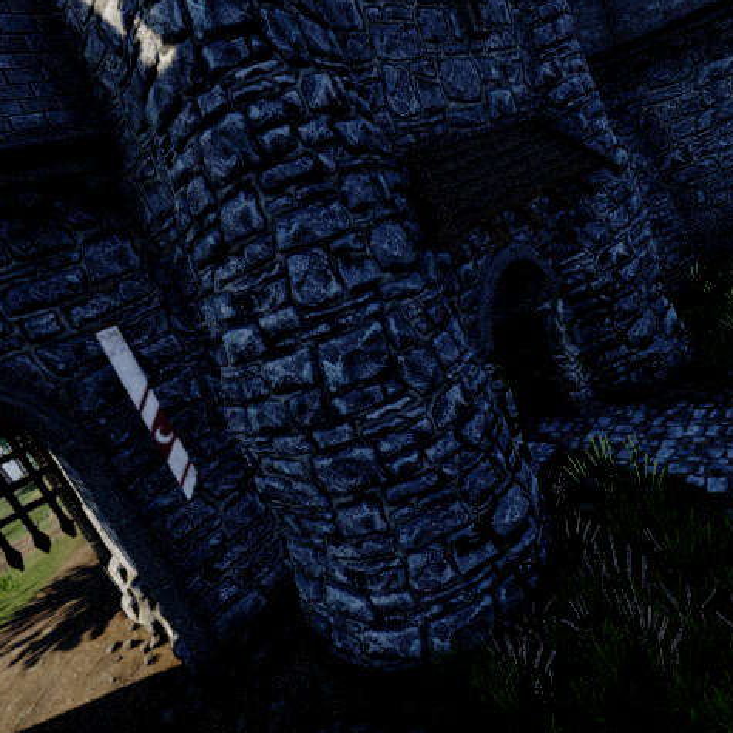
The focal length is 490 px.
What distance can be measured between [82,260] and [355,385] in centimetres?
492

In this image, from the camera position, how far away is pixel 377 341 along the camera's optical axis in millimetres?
5992

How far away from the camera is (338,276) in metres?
6.01

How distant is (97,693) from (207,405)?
614 centimetres

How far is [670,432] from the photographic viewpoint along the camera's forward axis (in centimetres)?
981

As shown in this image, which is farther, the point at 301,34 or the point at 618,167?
the point at 618,167

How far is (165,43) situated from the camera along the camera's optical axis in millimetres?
5822

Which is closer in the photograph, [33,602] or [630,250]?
[630,250]

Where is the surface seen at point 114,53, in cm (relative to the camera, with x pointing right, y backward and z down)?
(-334, -670, -412)

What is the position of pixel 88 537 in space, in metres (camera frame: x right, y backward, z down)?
(-6.21, -10.72, 3.85)

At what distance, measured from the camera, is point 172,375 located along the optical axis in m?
8.43

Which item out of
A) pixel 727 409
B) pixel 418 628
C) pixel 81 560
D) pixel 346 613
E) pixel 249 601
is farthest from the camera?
pixel 81 560

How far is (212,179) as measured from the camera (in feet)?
20.1

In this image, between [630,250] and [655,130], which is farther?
[655,130]

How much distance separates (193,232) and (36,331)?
9.31ft

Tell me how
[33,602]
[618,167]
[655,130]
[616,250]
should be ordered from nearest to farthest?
[618,167] → [616,250] → [33,602] → [655,130]

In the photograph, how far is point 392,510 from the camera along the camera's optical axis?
6.43 m

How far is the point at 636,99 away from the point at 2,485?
20.7 m

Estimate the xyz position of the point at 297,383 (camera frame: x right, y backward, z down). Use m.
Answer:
(-0.88, -6.17, 0.23)

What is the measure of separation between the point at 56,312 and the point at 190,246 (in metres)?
2.32

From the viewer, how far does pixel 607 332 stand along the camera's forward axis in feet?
38.7

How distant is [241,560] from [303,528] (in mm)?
2250

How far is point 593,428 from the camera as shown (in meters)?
11.0
